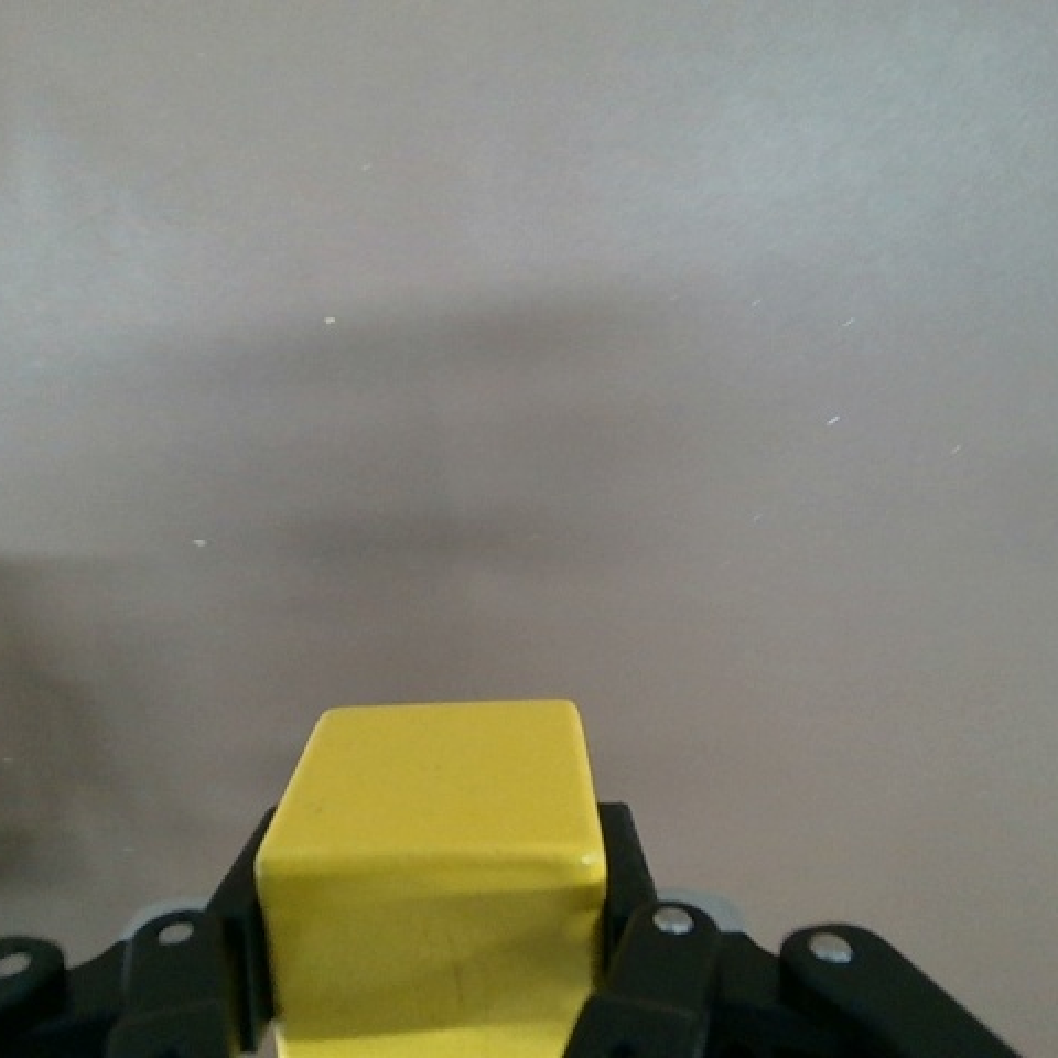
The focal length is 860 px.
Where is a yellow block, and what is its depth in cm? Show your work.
Pixel: (433, 865)
Opposite edges: (256, 879), (605, 879)
Size in the image = 605 - 256 = 349 px
True size ≈ 5.1 cm
Distance = focal length · true size / size in the image = 860 · 5.1 / 349 = 12.6 cm
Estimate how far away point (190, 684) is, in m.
0.53
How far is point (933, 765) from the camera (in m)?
0.46
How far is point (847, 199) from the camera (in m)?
0.38
